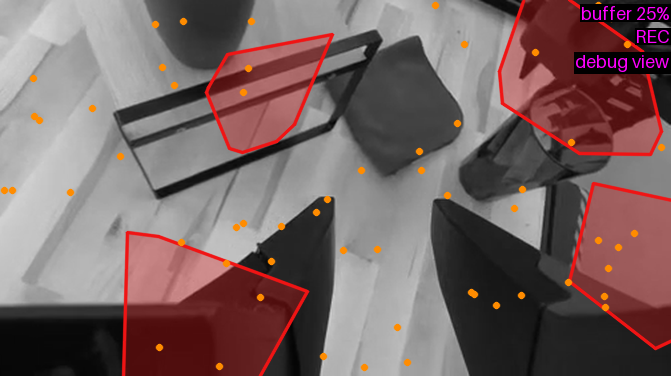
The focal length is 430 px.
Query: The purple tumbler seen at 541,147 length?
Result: 145 mm
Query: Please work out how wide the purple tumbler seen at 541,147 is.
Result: 76 mm
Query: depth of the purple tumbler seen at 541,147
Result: 390 mm
